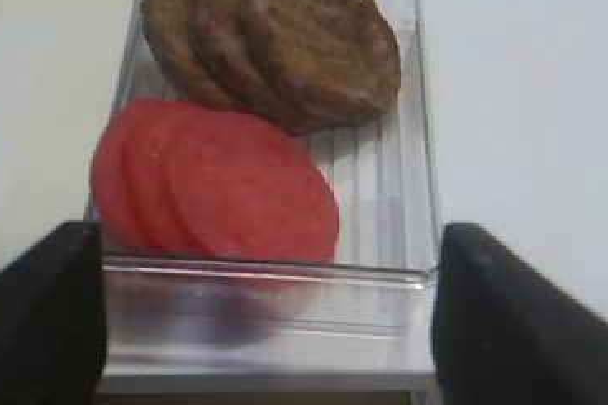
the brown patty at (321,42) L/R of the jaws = Right.
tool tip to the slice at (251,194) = 20 cm.
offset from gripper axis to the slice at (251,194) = Left 1 cm, down 8 cm.
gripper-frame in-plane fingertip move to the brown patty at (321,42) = Right 2 cm, down 4 cm.
